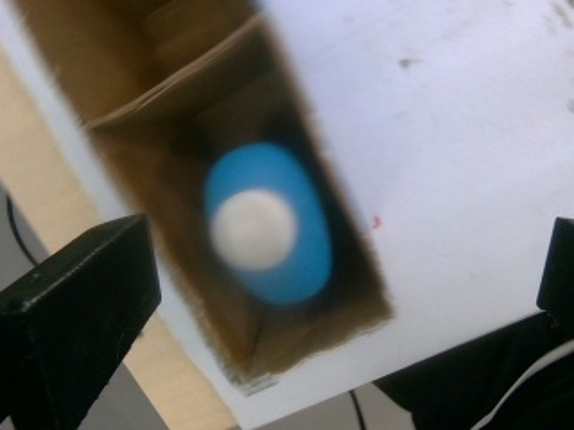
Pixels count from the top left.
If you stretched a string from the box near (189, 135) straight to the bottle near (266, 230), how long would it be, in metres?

~0.175 m

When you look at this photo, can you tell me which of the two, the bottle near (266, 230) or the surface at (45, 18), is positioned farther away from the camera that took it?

The surface at (45, 18)

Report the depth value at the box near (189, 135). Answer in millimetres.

~302 mm

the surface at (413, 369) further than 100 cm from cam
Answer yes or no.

No

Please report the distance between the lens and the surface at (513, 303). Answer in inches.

~13.6 in

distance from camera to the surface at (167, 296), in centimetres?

~37.8 cm

